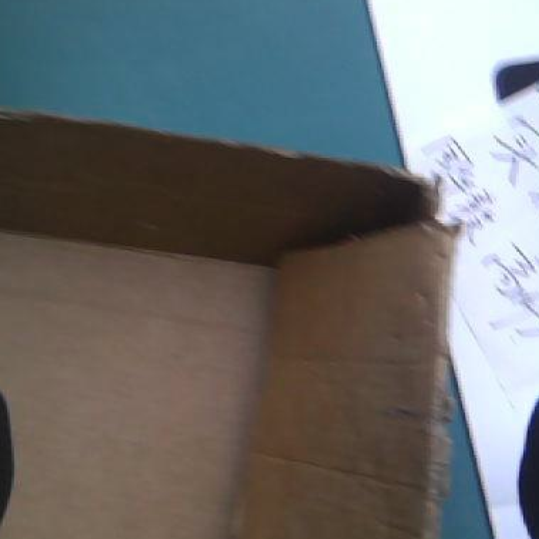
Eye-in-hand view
<question>How far do I need to slide sideways to line up with the tray at (x=134, y=332)? Tell me briefly.</question>
<answer>Approximately 59 mm left.</answer>
<question>I need the approach-axis distance from the fingertips to the tray at (x=134, y=332). Tell me briefly.</question>
<answer>That'd be 183 mm.</answer>
